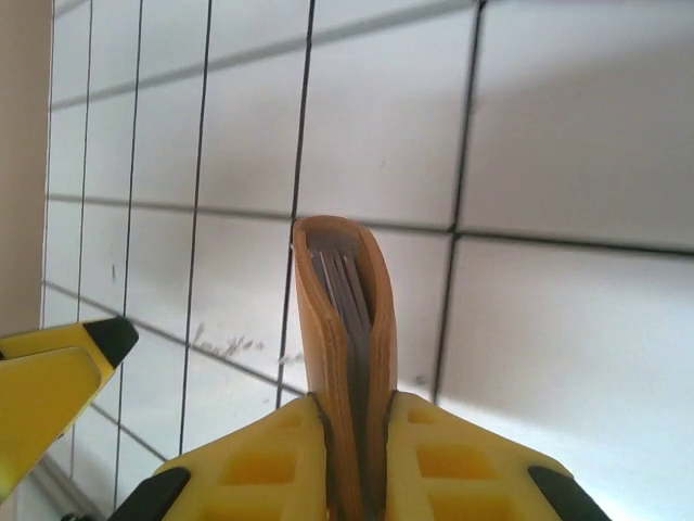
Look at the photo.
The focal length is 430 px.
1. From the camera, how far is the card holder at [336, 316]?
The image puts the card holder at [336, 316] at a depth of 9.3 cm.
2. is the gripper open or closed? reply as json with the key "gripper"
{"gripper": "closed"}
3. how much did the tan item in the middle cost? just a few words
can't tell from the photo
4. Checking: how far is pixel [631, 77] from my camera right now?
The distance between the lens and pixel [631, 77] is 14.9 cm.
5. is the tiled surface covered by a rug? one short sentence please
no, the tiles are bare.
